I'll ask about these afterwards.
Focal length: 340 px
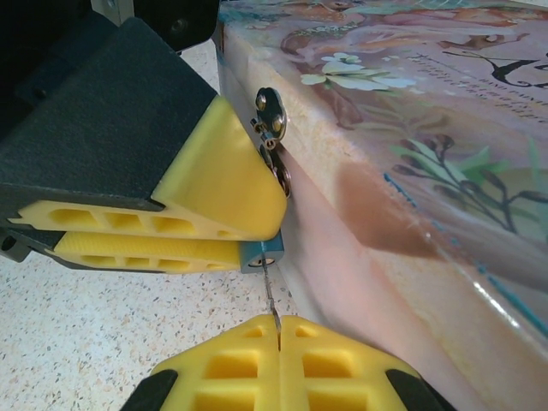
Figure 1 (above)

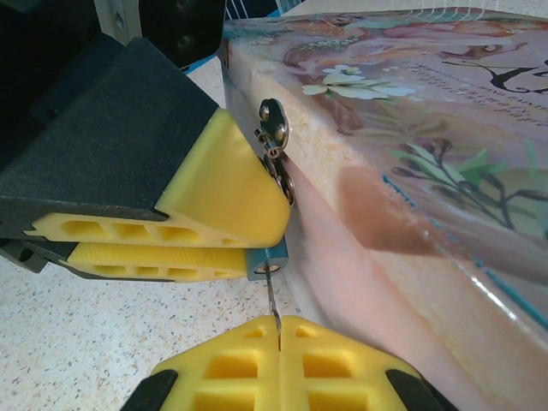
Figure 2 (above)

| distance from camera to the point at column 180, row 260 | 11.2 cm |
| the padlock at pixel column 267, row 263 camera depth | 10.4 cm |
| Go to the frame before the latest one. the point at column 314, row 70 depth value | 10.2 cm |
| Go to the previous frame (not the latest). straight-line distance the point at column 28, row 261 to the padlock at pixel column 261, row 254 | 30.4 cm |
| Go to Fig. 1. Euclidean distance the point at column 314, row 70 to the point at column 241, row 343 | 8.0 cm |
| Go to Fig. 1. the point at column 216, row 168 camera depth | 8.6 cm |
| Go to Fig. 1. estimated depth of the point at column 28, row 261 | 30.7 cm |
